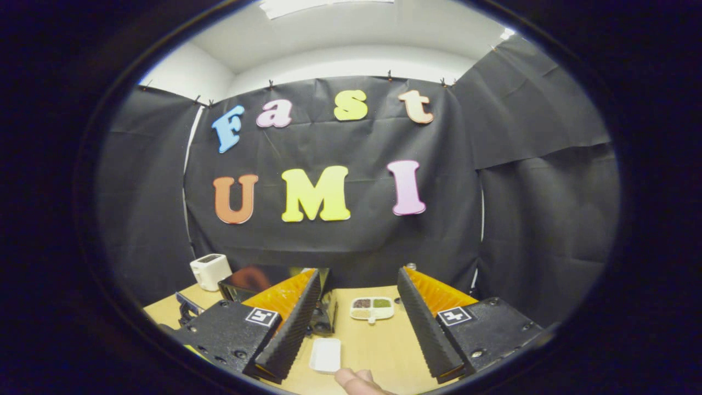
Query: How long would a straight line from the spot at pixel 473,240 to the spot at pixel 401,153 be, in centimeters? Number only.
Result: 66.9
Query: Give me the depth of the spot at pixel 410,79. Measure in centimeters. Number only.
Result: 85.6
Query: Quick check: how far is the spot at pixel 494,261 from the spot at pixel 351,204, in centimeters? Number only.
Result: 84.0
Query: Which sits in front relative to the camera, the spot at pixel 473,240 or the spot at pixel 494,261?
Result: spot at pixel 494,261
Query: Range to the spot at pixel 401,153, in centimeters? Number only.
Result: 85.6
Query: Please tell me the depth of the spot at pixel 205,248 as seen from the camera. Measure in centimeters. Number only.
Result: 70.8
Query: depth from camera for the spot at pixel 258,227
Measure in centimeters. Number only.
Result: 83.1
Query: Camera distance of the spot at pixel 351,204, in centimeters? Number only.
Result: 86.2
